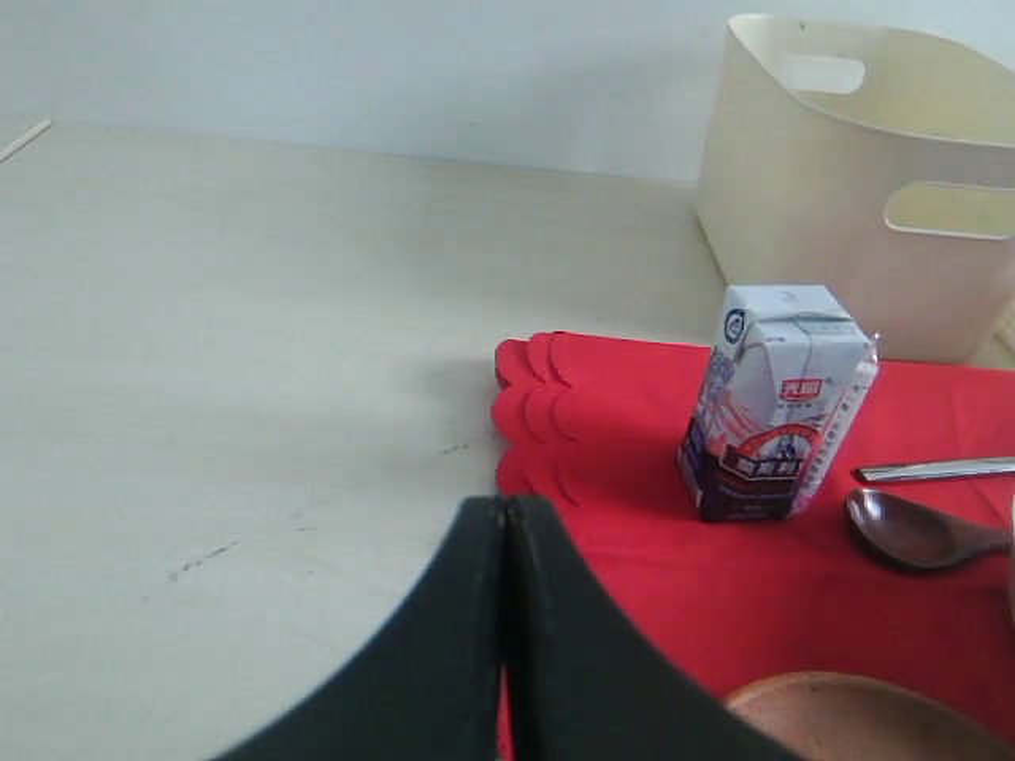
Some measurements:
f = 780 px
How long is the milk carton in reality? [mm] Just the number.
106

Tell me the distance from the viewpoint to the spoon. [mm] Just the number.
348

Give me the range from the camera to the milk carton. [mm] Just the number.
293

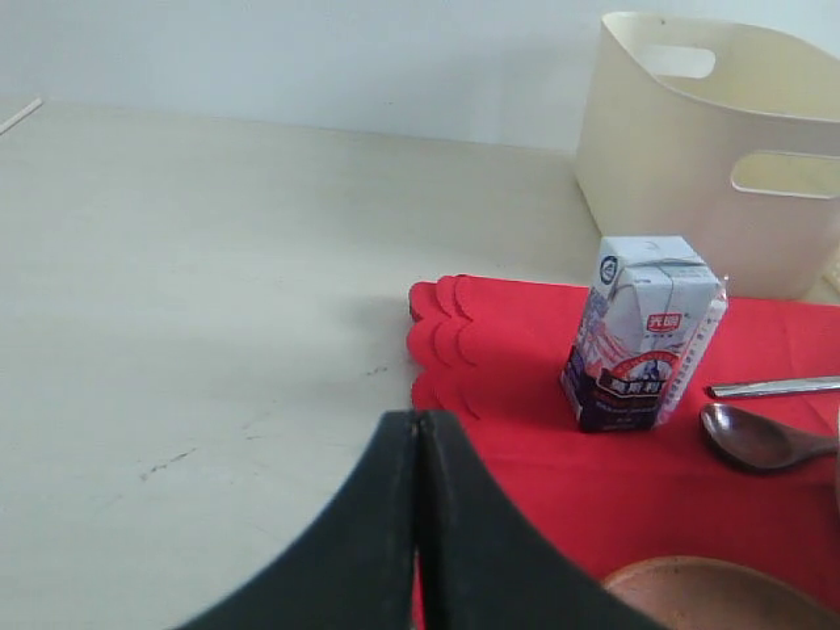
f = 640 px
Tell me the distance from the viewpoint to the milk carton. [mm] Just the number.
292

Give me the range from the camera to the spoon at (756,442). [mm] Just the number.
349

